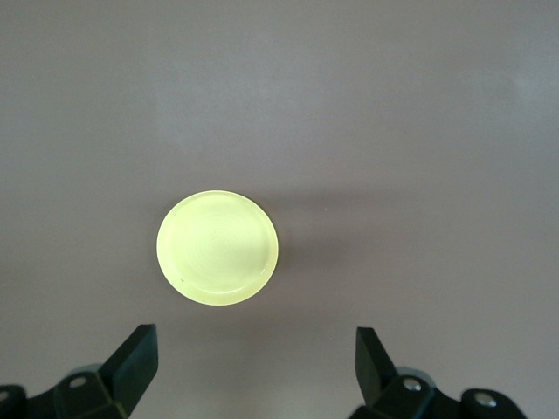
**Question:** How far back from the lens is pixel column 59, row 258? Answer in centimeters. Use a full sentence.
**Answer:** From the lens, pixel column 59, row 258 is about 52.1 cm away.

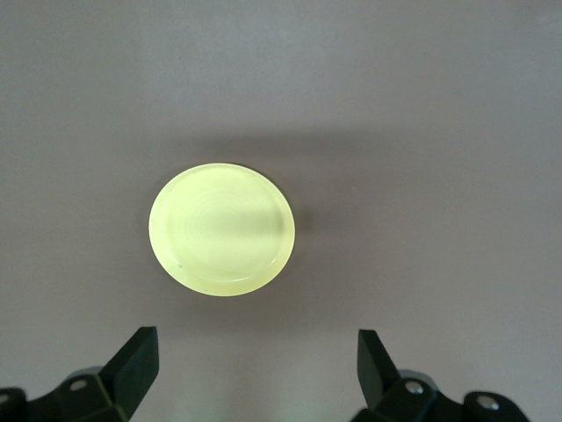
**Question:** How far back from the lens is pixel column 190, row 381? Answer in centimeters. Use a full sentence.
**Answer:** From the lens, pixel column 190, row 381 is about 53.4 cm away.

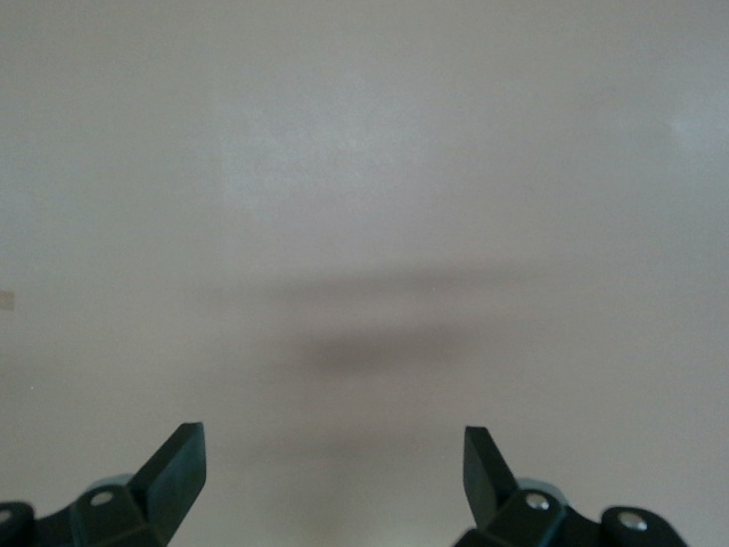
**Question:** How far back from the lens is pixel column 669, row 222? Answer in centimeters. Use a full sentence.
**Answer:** From the lens, pixel column 669, row 222 is about 54.6 cm away.

